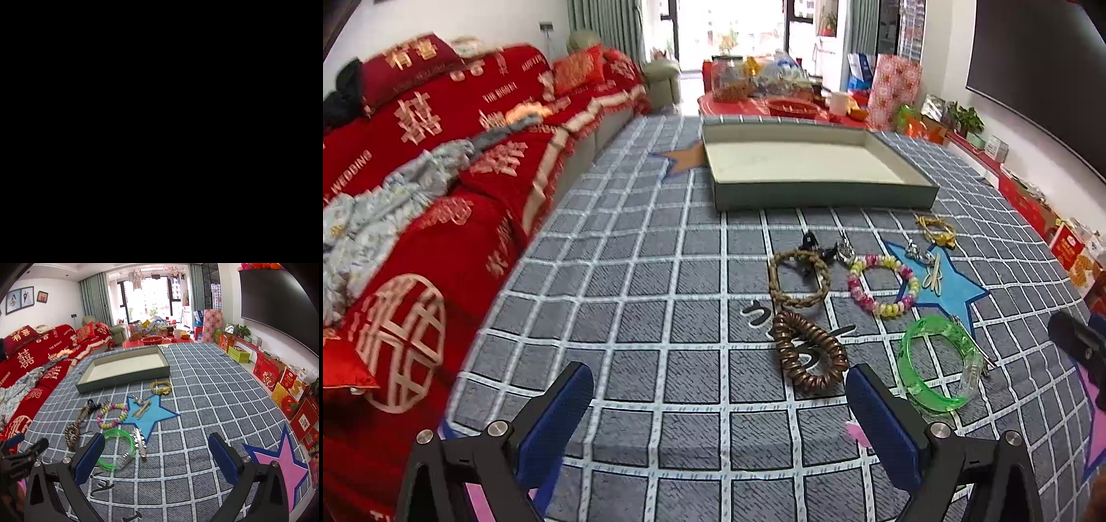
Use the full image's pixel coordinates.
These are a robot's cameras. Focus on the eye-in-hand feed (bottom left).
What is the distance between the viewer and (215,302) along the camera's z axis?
75.84 inches

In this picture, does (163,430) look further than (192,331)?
No

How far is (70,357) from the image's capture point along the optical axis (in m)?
1.09

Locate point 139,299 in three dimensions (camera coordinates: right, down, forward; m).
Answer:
(-0.626, -3.752, 3.437)

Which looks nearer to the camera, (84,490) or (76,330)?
(84,490)

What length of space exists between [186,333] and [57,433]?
128.5cm

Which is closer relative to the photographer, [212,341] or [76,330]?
[76,330]

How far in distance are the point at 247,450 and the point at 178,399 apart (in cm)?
18.4

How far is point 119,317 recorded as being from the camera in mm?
3730

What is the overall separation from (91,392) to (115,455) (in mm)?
224

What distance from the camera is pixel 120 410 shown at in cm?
26.7

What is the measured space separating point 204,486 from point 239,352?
1992 mm

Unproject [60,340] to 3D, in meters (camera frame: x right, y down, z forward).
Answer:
(-1.572, -0.970, 1.397)

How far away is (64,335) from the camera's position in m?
1.49

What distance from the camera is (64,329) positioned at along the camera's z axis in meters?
1.49

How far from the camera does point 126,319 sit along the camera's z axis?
12.992 ft

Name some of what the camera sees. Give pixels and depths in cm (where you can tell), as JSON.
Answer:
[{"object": "silver hair clip", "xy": [140, 442], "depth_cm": 19.6}, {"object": "green bangle", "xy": [117, 447]}, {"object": "red basket", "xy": [152, 340]}]

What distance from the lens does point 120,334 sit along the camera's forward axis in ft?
7.51
